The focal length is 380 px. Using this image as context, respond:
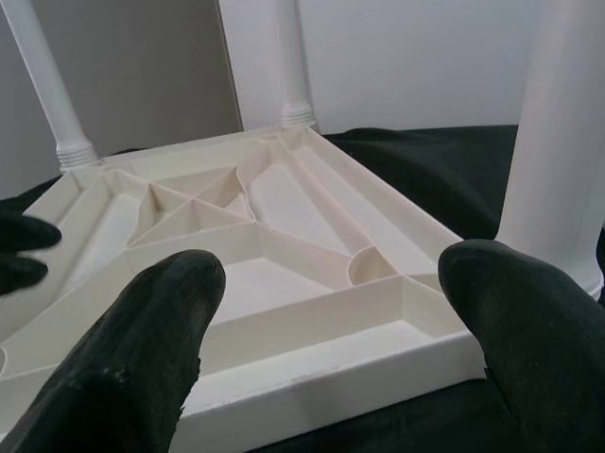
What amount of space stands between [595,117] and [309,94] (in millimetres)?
377

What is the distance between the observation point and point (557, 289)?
6.7cm

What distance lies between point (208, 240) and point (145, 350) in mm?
244

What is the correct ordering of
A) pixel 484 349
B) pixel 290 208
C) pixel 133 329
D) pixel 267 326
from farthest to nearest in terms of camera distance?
pixel 290 208 > pixel 267 326 > pixel 484 349 > pixel 133 329

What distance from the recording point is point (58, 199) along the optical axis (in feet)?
1.41

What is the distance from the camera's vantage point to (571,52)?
136mm

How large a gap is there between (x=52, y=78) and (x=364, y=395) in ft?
1.67

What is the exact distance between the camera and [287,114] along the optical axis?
0.50m

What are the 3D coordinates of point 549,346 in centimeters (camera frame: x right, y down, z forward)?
(4.3, 2.2, 6.5)

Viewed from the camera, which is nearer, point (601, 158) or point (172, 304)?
point (172, 304)

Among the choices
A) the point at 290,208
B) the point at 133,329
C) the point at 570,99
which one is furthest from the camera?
the point at 290,208

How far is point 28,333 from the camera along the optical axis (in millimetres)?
193

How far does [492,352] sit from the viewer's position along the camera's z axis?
0.08 metres

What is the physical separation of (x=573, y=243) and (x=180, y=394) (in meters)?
0.17

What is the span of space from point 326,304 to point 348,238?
0.10 metres

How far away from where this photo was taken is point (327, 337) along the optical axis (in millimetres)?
222

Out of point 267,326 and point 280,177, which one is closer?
point 267,326

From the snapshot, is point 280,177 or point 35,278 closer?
point 35,278

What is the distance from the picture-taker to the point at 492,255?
3.22 inches

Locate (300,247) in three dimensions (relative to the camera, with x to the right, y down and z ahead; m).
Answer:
(-0.002, 0.019, 0.277)

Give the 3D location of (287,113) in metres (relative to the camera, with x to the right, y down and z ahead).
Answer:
(-0.019, -0.141, 0.497)

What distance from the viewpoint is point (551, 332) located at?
0.213 ft
